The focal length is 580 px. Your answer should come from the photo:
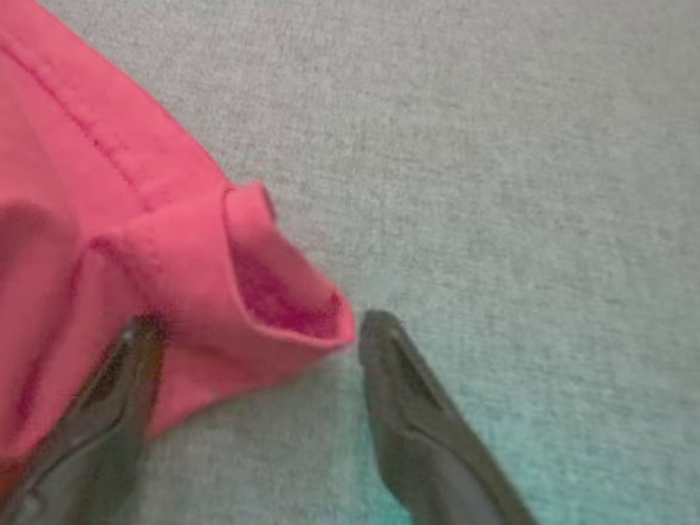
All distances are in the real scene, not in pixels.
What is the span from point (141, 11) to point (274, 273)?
110 millimetres

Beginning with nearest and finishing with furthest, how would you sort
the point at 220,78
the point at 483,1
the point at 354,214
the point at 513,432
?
the point at 513,432, the point at 354,214, the point at 220,78, the point at 483,1

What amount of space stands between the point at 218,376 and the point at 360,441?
27 mm

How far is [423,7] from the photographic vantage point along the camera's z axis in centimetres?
18.9

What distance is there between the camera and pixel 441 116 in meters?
0.155

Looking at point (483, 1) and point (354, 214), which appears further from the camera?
point (483, 1)

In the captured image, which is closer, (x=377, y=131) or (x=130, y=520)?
(x=130, y=520)

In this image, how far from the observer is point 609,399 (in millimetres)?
115

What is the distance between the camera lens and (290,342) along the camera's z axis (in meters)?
0.095

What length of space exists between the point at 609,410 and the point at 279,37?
0.410 feet

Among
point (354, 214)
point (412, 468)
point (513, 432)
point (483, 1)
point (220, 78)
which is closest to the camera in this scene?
point (412, 468)

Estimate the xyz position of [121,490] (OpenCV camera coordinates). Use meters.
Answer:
(-0.034, 0.034, 0.081)

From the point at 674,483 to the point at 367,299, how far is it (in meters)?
0.061

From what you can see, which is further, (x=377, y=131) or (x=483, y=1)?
(x=483, y=1)

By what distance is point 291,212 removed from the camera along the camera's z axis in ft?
0.414

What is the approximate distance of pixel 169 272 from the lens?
0.308ft

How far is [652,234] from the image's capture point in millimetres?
142

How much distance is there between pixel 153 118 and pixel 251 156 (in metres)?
0.024

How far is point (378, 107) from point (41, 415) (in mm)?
108

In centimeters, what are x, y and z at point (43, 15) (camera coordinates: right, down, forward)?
(-8.3, -6.7, 14.8)

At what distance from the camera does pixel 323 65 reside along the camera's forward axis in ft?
0.527

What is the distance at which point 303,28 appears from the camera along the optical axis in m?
0.171

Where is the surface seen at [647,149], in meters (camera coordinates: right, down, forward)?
(0.074, -0.028, 0.161)
